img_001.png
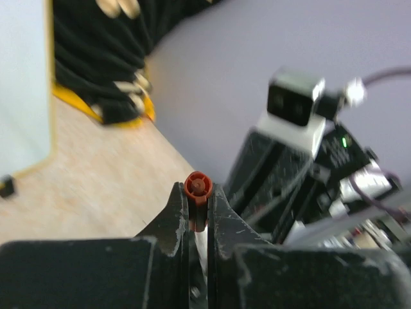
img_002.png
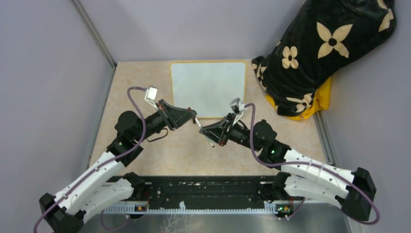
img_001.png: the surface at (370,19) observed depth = 62.3 cm
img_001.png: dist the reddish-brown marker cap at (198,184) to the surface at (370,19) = 70.1 cm
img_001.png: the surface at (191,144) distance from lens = 87.2 cm
